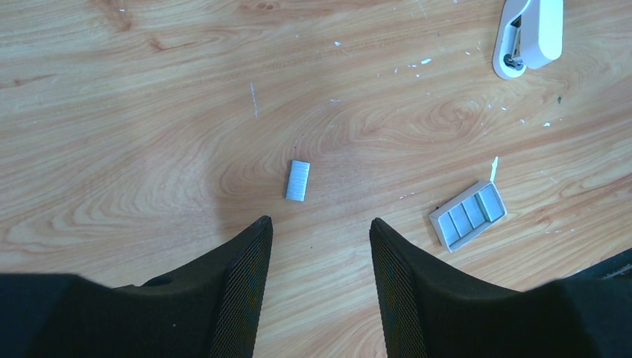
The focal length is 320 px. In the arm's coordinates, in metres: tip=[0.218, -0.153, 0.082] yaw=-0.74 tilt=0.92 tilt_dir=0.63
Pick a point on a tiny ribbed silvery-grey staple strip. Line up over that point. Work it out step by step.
Tiny ribbed silvery-grey staple strip: at (299, 171)
Where the gripper would land: (294, 210)
Offset right in the image ≈ 0.001 m
Offset up in the image ≈ 0.027 m
Image right, in the arm's axes = (cos(yaw), sin(yaw)) = (cos(-0.74), sin(-0.74)) = (0.738, -0.674)
Image up, in the arm's axes = (-sin(yaw), cos(yaw)) = (0.674, 0.738)
Move = offset right · image right + offset up · image up = 0.001 · (0.738, -0.674) + 0.027 · (0.674, 0.738) = (0.019, 0.019) m
Target = tip + move = (0.218, -0.153) + (0.019, 0.019) = (0.237, -0.134) m
Distance to move = √(0.019² + 0.019²) = 0.027 m
Lined up before the move (within 0.02 m)? 0.027 ≥ 0.02, so no
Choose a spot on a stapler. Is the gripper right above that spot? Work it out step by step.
Stapler: at (530, 30)
Where the gripper would land: (294, 210)
Offset right in the image ≈ 0.162 m
Offset up in the image ≈ 0.132 m
Image right, in the arm's axes = (cos(yaw), sin(yaw)) = (cos(-0.74), sin(-0.74)) = (0.738, -0.674)
Image up, in the arm's axes = (-sin(yaw), cos(yaw)) = (0.674, 0.738)
Move = offset right · image right + offset up · image up = 0.162 · (0.738, -0.674) + 0.132 · (0.674, 0.738) = (0.209, -0.012) m
Target = tip + move = (0.218, -0.153) + (0.209, -0.012) = (0.427, -0.165) m
Distance to move = √(0.209² + (-0.012)²) = 0.209 m
Lined up (within 0.02 m)? 0.209 ≥ 0.02, so no
